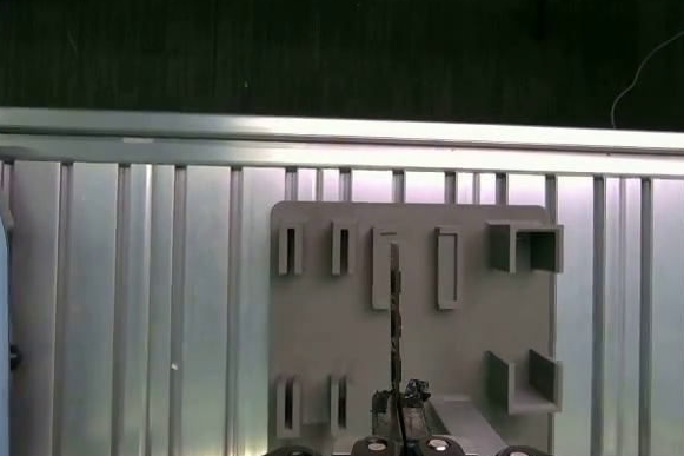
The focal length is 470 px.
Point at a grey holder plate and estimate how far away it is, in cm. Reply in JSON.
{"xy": [477, 263], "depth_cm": 34.6}
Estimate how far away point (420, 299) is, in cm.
34.2
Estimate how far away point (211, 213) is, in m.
0.337
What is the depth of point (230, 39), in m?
1.142
